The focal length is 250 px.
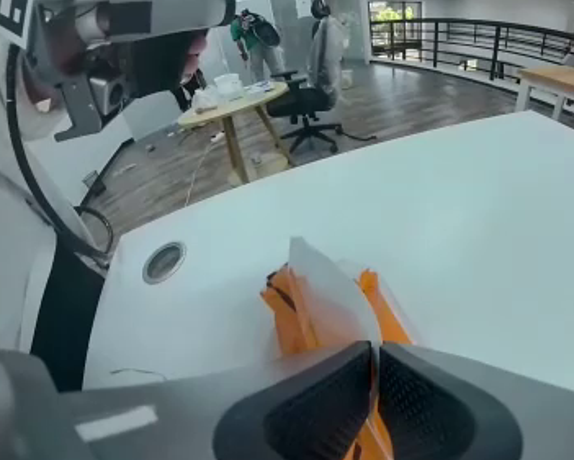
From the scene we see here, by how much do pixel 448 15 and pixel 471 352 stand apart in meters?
5.892

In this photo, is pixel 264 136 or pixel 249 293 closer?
pixel 249 293

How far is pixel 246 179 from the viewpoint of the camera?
4.533ft

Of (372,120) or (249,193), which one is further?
(372,120)

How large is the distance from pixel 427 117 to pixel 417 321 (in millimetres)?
2587

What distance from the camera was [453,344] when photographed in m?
0.141

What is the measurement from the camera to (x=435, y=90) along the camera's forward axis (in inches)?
100.58

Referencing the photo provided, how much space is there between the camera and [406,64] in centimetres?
371.1

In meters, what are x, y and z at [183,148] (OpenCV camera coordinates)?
(-1.332, -0.996, 3.156)

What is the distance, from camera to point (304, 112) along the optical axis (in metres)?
1.844

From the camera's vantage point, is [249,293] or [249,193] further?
[249,193]

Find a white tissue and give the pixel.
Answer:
(326, 293)

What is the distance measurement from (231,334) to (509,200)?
13.02 inches

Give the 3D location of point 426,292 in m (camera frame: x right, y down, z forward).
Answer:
(0.112, 0.054, 0.179)

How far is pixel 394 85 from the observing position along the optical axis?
117.63 inches

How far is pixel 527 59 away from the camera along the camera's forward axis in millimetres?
2005

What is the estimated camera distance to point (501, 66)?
2.204 meters

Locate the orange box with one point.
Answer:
[287, 316]

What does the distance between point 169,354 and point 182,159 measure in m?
2.988
